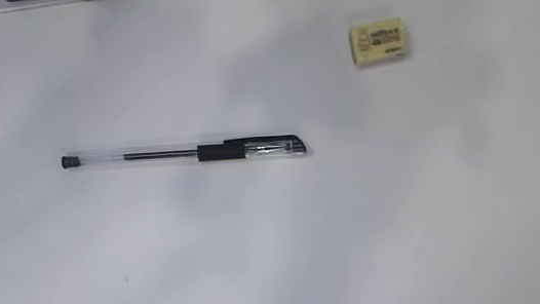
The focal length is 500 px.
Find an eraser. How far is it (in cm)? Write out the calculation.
Pixel: (378, 40)
Edges: (352, 49), (407, 35)
Apparent size = sqrt((407 - 352)^2 + (49 - 35)^2) = 57 px
Real size: about 3.6 cm
Depth = focal length * real size / apparent size = 500 * 3.6 / 57 = 31.6 cm
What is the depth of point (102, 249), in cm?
32.1
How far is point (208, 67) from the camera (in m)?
0.32
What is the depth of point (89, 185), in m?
0.32
